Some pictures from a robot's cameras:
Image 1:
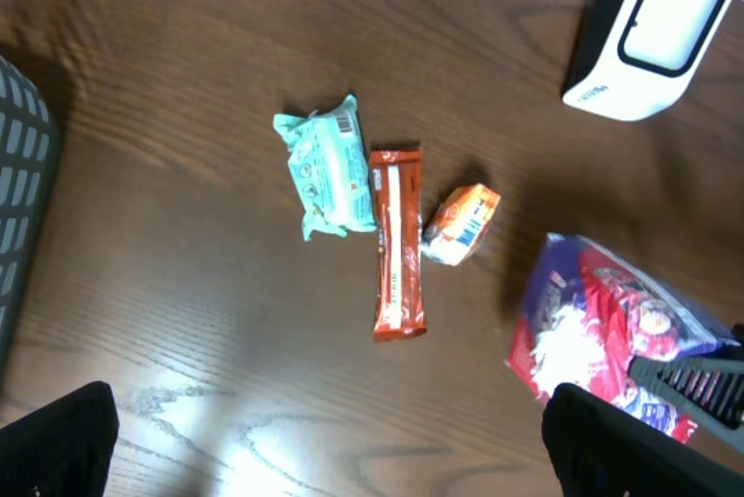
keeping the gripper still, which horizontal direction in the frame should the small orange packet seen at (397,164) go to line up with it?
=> Left
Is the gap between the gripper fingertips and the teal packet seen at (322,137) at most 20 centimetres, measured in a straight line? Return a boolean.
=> False
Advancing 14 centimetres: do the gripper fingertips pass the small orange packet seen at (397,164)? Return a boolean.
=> False
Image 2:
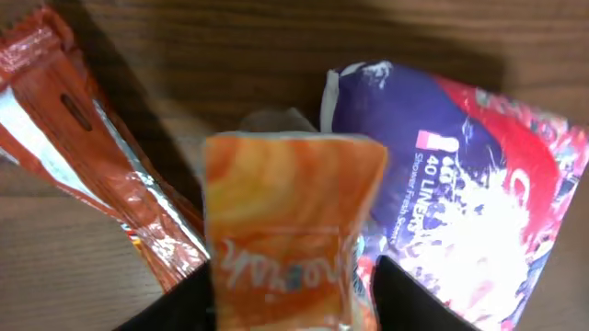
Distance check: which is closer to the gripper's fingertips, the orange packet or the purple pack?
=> The orange packet
